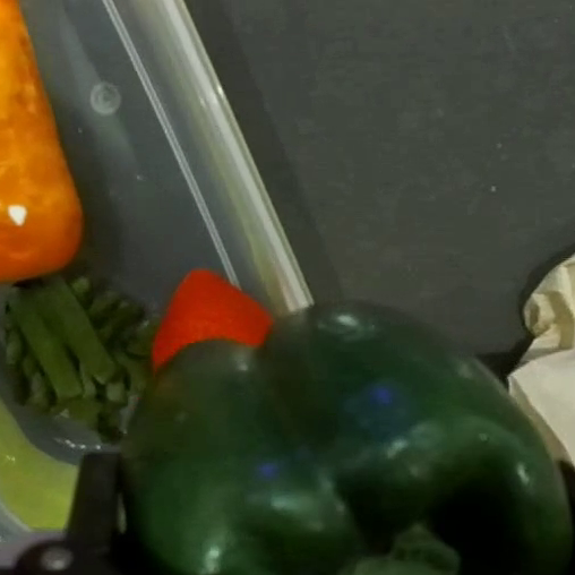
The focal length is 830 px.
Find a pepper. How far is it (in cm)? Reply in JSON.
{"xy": [346, 492], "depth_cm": 12.3}
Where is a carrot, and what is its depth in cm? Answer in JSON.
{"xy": [9, 192], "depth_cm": 23.0}
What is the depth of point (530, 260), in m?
0.289
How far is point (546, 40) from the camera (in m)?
0.260
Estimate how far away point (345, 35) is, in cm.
25.7
